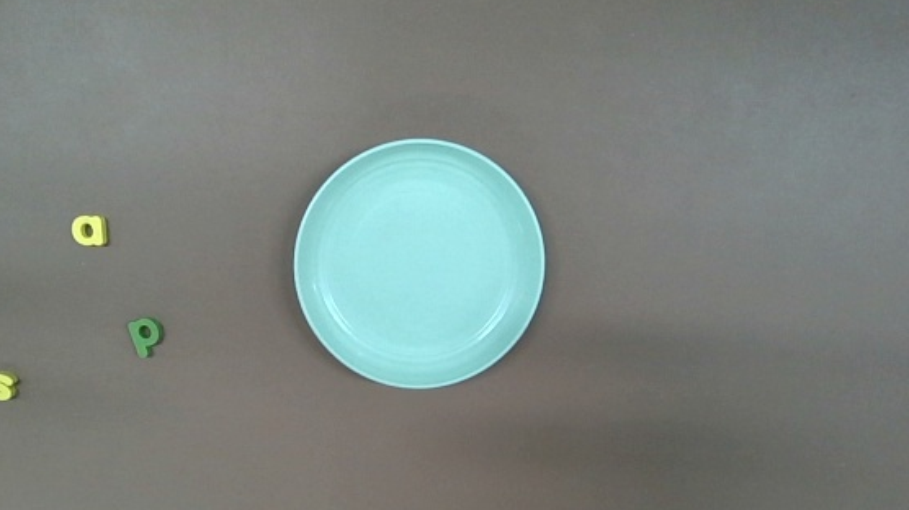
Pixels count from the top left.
What's the minimum gripper opening that fits around the blue plate at (420, 254) (mm)? Digits only.
=> 198
How far away does the blue plate at (420, 254) sit from the point where this was shot (mm)? Digits only.
=> 519
